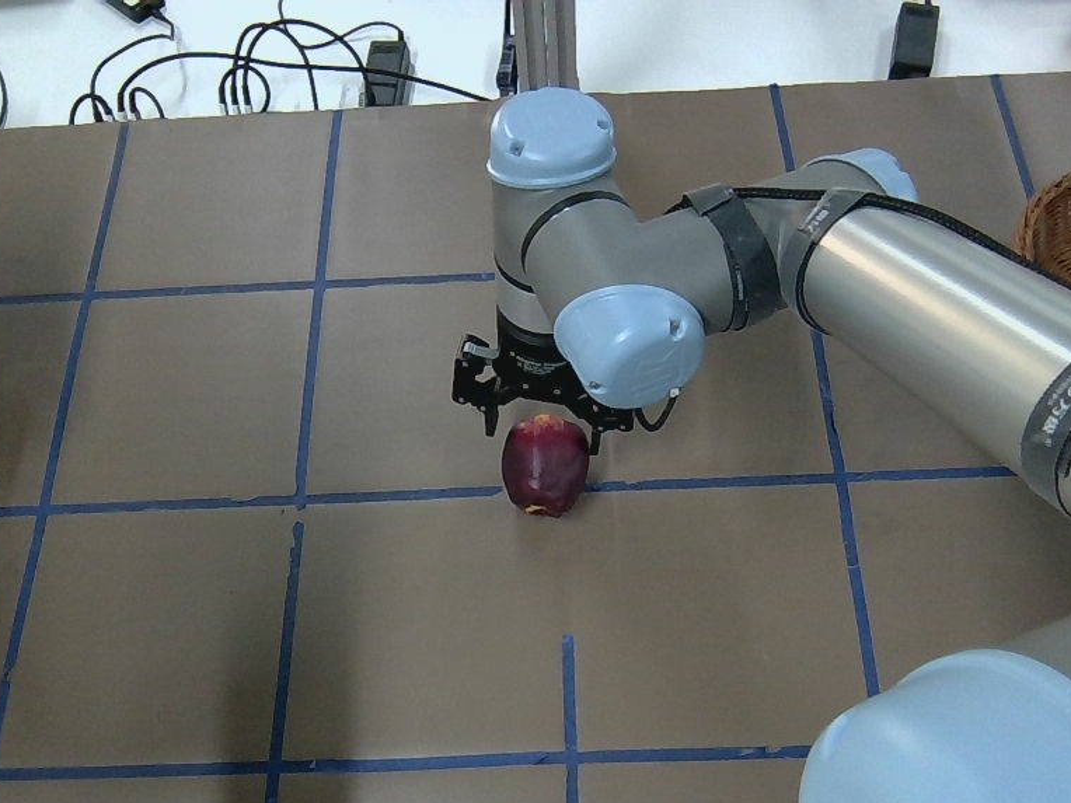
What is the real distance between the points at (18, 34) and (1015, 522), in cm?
134.5
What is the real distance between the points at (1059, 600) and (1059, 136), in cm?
51.5
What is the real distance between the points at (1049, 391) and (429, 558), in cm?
57.6
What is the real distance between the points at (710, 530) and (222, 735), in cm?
44.7
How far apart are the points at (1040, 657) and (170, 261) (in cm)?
96.9
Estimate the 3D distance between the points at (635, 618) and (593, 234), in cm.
37.6
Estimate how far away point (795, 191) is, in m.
0.55
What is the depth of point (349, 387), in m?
0.94
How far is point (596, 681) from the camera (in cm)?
80.7
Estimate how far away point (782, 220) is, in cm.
55.0
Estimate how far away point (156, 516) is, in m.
0.90
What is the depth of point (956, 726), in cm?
23.8
